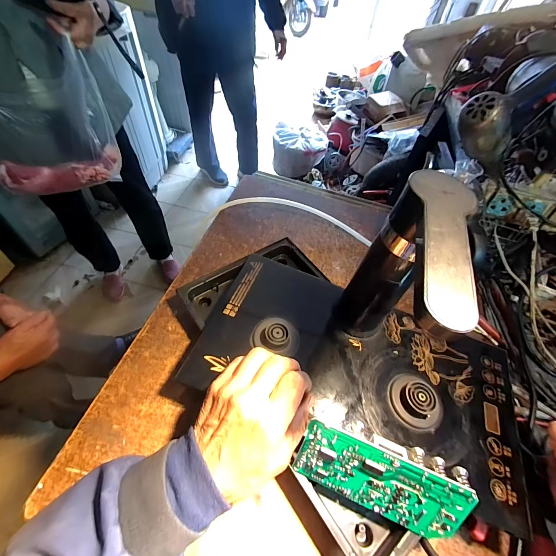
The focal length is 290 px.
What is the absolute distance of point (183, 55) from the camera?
138.4 cm

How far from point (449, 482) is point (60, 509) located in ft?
1.057

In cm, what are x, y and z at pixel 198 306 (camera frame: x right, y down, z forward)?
(-11.1, 3.9, 39.7)

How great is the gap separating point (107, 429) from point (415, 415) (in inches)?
13.03

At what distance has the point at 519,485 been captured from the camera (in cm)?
28.4

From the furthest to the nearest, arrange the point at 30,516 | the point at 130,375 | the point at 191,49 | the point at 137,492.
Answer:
the point at 191,49 → the point at 130,375 → the point at 30,516 → the point at 137,492

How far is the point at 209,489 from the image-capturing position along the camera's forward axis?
0.225m

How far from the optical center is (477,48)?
115.9cm

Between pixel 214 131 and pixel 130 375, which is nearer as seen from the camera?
pixel 130 375

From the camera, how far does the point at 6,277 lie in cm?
117.2

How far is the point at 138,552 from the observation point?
0.677 feet

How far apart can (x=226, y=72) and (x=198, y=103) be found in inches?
8.41

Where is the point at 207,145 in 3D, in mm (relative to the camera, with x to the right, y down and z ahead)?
(-421, -794, 1720)

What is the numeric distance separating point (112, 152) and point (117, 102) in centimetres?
24.4

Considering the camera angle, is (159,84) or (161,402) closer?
(161,402)

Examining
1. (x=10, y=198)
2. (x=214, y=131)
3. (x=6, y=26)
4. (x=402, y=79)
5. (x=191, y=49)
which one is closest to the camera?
(x=6, y=26)

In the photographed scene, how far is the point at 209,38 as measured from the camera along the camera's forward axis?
4.447 feet

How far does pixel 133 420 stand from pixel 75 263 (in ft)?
4.282

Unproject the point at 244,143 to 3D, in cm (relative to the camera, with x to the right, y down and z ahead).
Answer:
(-20.6, -83.3, 177.1)

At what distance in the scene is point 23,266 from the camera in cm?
123.3

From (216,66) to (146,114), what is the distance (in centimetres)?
45.0

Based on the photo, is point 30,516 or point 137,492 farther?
point 30,516

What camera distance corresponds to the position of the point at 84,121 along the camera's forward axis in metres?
0.663
